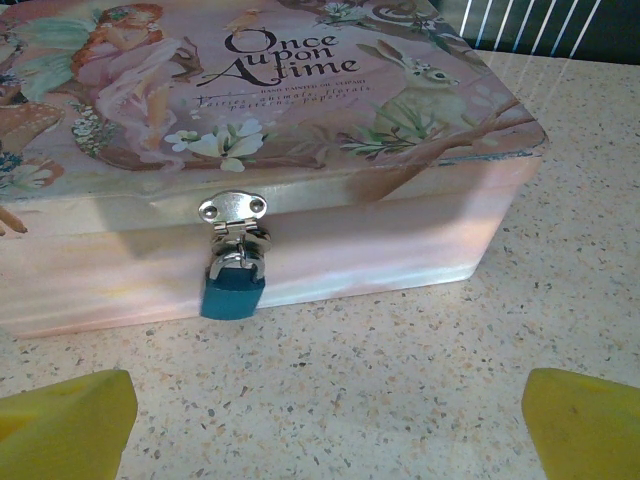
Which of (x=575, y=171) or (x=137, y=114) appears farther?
(x=575, y=171)

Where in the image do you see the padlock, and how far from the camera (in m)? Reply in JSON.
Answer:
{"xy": [235, 286], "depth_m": 0.155}

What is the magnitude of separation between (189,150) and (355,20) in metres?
0.134

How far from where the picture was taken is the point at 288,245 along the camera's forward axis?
0.526ft

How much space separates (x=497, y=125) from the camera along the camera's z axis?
0.151 m

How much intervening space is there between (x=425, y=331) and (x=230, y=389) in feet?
0.310

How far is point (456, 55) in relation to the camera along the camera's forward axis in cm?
18.9

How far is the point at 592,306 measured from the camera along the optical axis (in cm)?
20.0

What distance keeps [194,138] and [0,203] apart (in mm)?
64

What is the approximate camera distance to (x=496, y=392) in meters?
0.171

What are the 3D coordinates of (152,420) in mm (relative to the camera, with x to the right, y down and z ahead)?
(-70, 73, 161)

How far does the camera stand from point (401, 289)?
0.672 feet

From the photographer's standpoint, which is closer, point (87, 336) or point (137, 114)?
point (137, 114)

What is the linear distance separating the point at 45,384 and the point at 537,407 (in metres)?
0.190

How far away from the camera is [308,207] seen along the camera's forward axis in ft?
0.462

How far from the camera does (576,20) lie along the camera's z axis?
1.197ft

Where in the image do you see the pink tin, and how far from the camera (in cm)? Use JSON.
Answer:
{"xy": [301, 111], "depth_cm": 15.6}

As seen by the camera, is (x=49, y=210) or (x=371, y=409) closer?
(x=49, y=210)

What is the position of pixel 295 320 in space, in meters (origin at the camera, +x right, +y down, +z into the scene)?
(-0.013, 0.037, 0.192)
